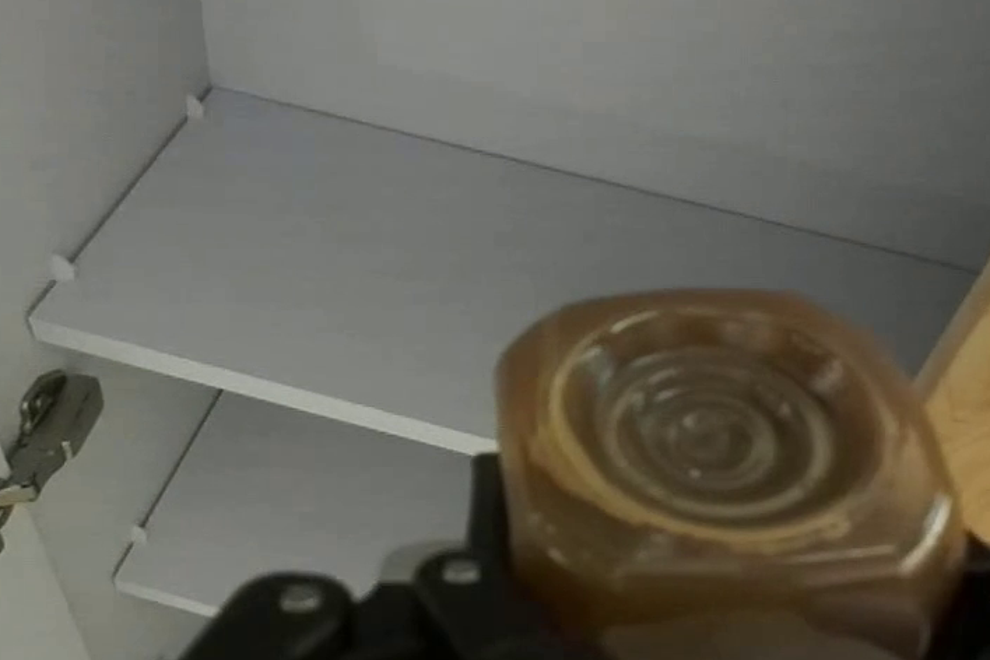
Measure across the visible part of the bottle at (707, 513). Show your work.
Real span ≈ 5.6 cm
Edges: (510, 521), (957, 503)
Span in the image = √((957 − 510)² + (521 − 503)²) = 447 px
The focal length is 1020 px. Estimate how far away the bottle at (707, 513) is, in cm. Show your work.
Depth = focal length × real span ÷ span in the image = 1020 × 5.6 ÷ 447 = 12.8 cm
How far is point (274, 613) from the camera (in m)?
0.112
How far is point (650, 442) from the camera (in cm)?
13.5
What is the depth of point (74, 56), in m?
0.516
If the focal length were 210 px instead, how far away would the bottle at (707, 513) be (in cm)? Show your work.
Depth = focal length × real span ÷ span in the image = 210 × 5.6 ÷ 447 = 2.6 cm
